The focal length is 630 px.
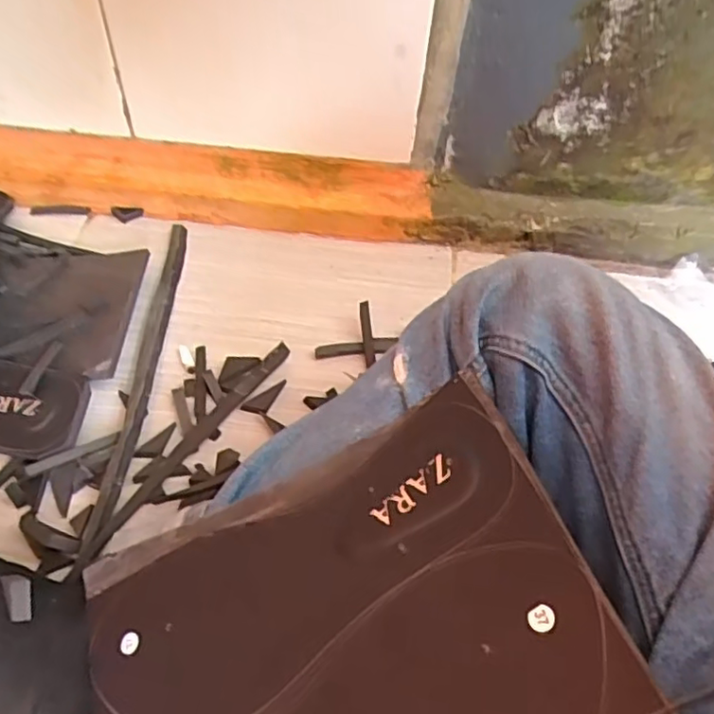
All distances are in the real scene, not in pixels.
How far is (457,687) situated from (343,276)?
0.462m

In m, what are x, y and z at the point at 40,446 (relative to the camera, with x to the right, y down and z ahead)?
(-0.244, 0.069, 0.487)

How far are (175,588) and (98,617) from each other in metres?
0.051

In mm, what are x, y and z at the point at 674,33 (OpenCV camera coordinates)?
(282, -287, 561)

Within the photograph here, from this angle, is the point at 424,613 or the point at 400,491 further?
the point at 400,491

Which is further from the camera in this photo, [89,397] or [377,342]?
[377,342]

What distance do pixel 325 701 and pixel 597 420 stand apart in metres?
0.216

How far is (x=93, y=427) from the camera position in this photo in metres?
0.520

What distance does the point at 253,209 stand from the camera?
0.684 meters

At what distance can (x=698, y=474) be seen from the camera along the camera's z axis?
1.151 feet

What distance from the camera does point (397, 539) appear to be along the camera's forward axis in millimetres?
301

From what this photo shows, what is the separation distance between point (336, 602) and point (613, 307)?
0.235m

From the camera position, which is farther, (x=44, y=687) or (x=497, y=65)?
(x=497, y=65)

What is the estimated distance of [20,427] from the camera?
49.4 cm

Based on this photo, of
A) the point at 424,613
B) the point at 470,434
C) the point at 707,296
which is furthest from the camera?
the point at 707,296

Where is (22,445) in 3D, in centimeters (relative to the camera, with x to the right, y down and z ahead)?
(-25.9, 6.8, 48.8)

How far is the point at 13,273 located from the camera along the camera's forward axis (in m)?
0.607

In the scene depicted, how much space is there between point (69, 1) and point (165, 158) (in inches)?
7.02

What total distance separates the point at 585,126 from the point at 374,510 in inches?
19.88

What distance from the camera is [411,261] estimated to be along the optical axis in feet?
2.197

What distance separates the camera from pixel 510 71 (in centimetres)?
62.1

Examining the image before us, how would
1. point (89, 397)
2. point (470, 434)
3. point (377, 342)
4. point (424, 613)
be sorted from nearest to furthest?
point (424, 613)
point (470, 434)
point (89, 397)
point (377, 342)

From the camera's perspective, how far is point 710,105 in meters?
0.613
